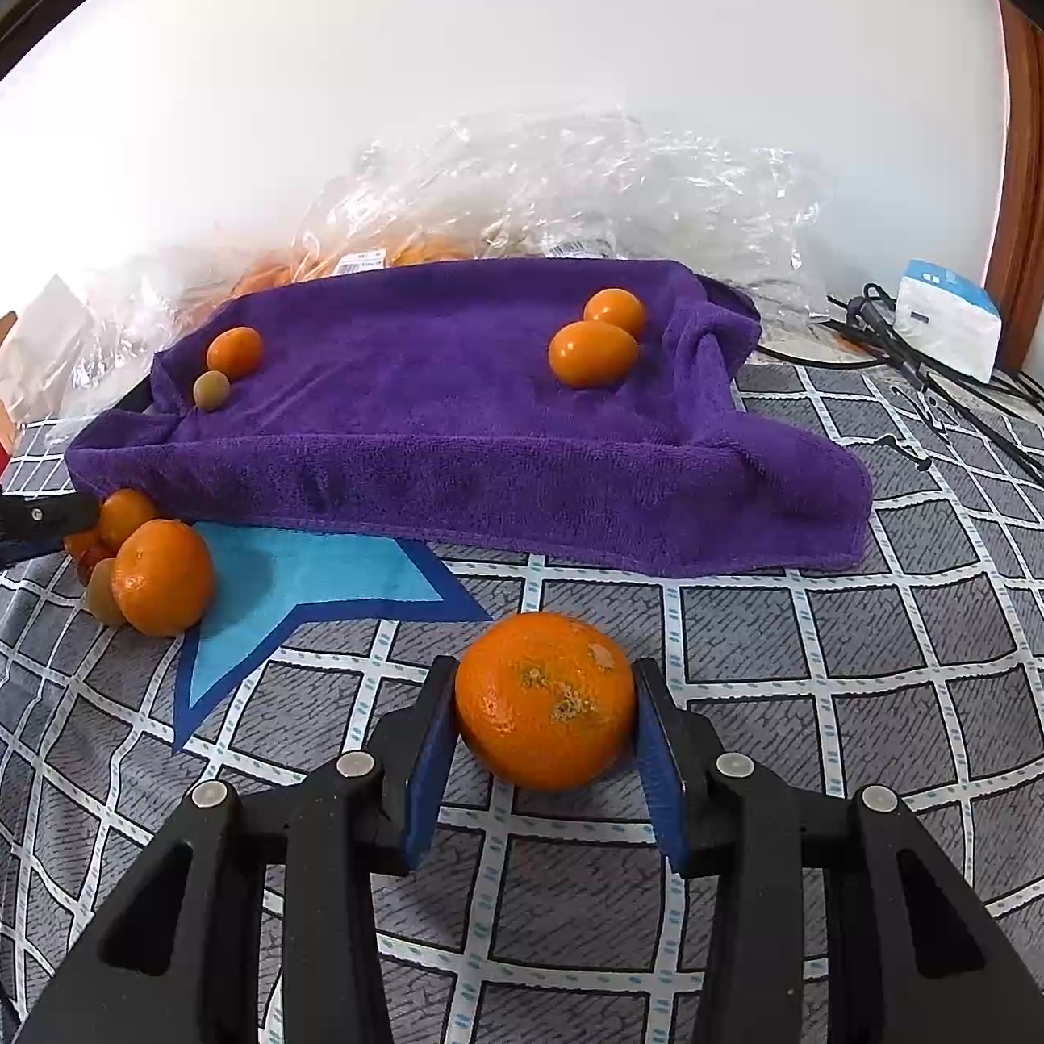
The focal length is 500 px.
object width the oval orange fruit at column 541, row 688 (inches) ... 1.4
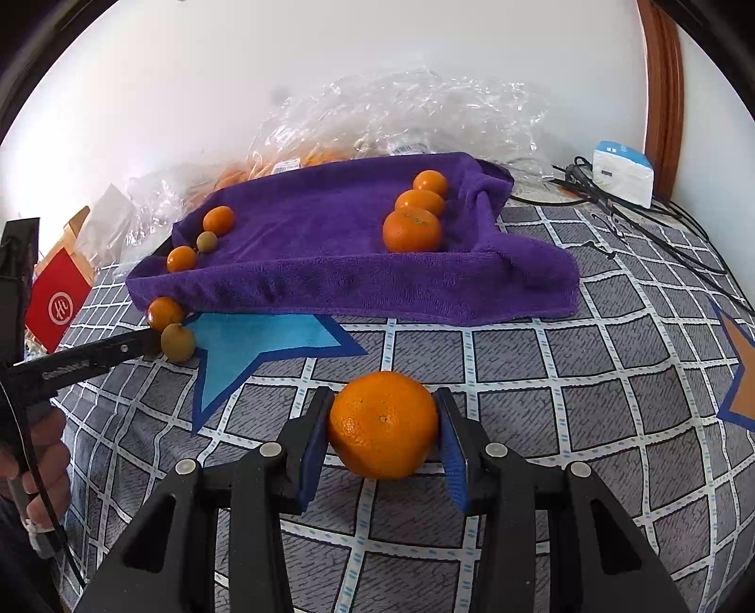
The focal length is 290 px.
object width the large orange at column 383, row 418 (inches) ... 1.5
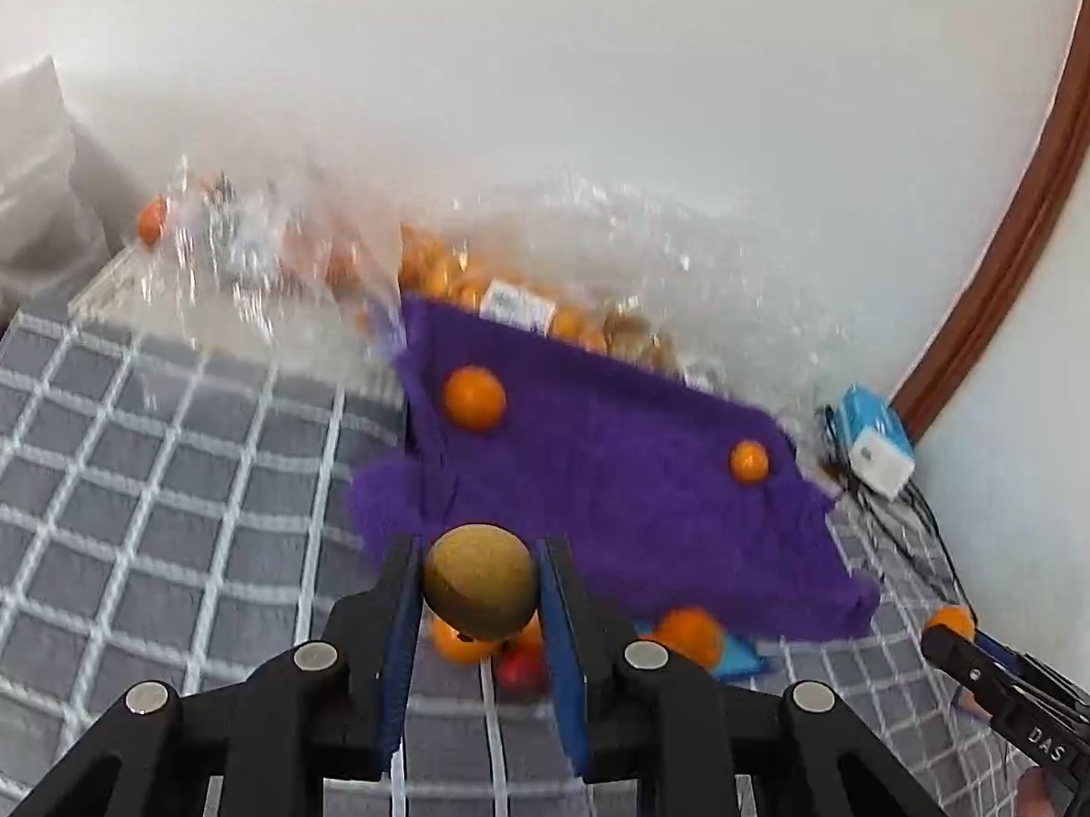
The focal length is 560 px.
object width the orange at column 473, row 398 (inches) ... 1.5
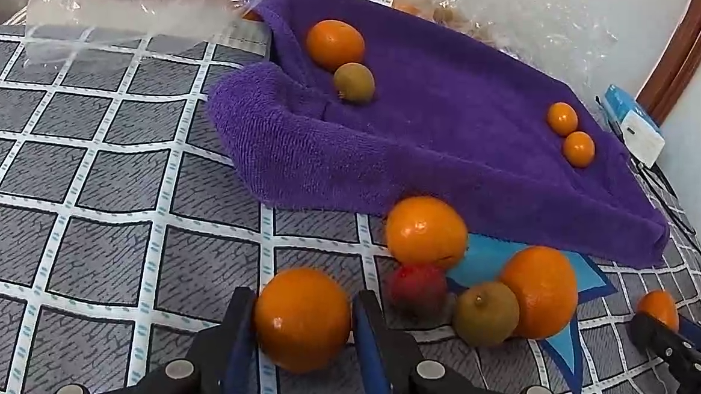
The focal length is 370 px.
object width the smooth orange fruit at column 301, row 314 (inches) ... 1.2
